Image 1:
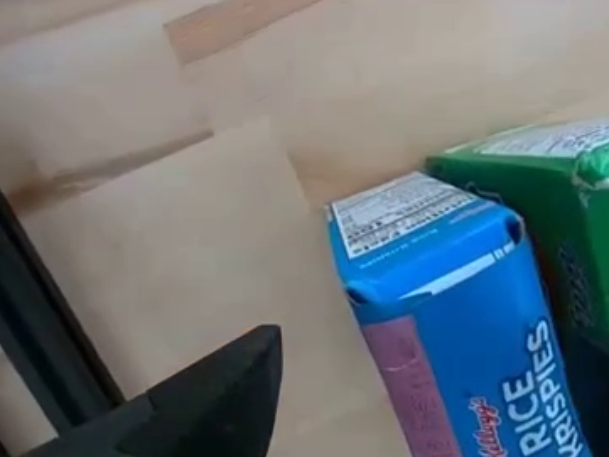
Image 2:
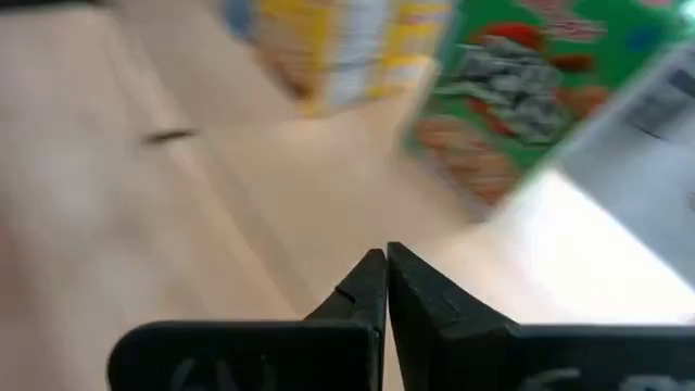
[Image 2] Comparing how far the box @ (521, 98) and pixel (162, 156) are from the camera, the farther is pixel (162, 156).
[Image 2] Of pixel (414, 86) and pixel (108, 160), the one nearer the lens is pixel (414, 86).
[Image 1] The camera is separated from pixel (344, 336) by 24.0 centimetres.
